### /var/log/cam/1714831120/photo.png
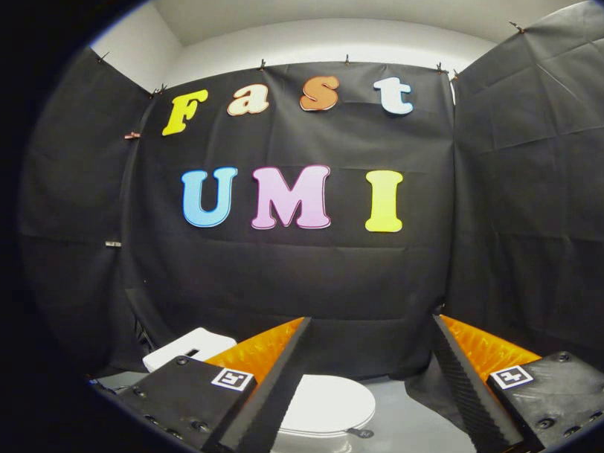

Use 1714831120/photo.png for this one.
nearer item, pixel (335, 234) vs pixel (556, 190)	pixel (556, 190)
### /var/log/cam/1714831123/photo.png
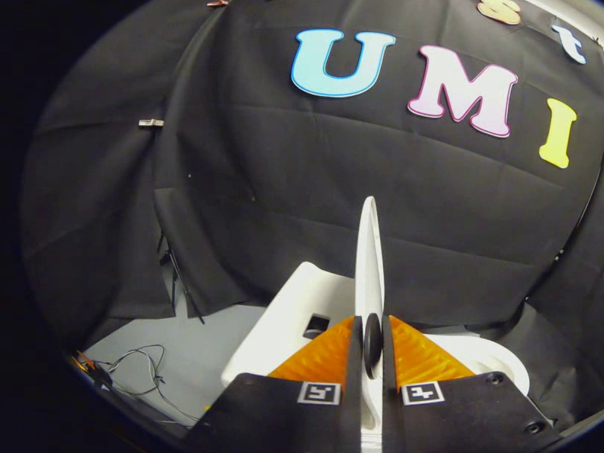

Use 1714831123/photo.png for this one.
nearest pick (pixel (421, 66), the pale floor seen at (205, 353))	pixel (421, 66)
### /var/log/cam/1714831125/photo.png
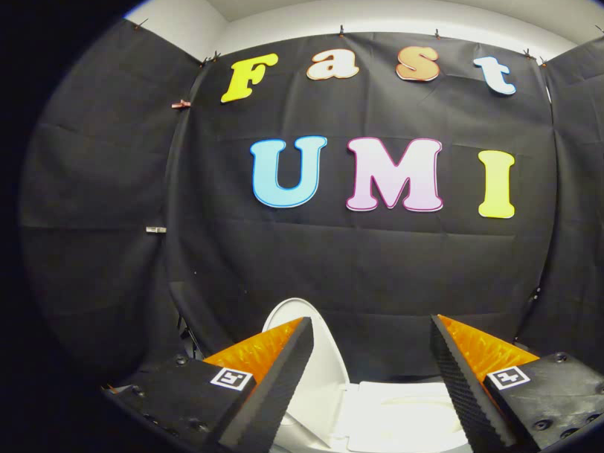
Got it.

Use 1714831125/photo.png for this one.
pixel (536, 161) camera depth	603 millimetres
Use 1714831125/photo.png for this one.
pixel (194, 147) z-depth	1154 millimetres
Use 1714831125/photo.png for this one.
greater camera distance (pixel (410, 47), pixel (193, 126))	pixel (193, 126)
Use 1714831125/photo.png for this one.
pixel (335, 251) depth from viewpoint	959 millimetres
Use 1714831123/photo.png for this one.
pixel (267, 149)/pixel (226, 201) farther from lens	pixel (226, 201)
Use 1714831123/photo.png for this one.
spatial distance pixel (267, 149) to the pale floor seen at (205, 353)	1217 millimetres
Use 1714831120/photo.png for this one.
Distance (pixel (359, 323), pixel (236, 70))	1860 millimetres
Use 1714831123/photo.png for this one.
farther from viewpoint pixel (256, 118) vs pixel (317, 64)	pixel (256, 118)
